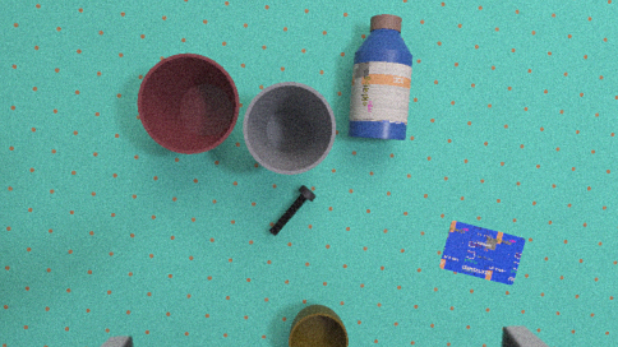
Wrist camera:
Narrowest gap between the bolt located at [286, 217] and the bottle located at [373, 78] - 66 millimeters
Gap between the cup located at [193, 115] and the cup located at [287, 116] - 9 millimeters
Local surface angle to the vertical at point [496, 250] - 90°
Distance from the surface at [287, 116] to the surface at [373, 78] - 97 millimeters
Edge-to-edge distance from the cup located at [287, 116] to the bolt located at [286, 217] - 30 millimeters
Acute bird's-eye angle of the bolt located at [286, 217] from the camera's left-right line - 49°
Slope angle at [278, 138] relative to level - 1°
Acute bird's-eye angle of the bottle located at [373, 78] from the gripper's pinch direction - 84°
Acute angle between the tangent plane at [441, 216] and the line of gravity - 90°
